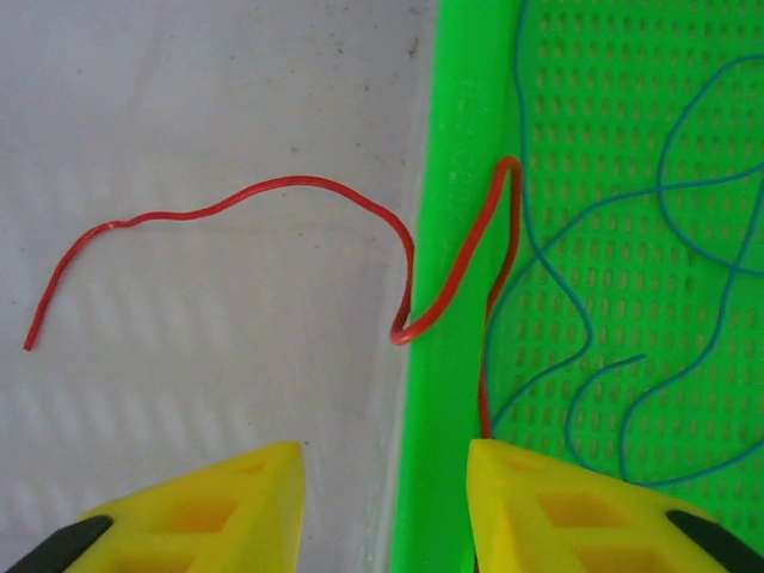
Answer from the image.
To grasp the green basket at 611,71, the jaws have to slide right.
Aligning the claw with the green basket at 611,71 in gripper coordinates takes 3.7 in to the right and 2.7 in up.
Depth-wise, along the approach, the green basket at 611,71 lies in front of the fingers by 5.7 in.
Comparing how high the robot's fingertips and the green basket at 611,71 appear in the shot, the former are lower.
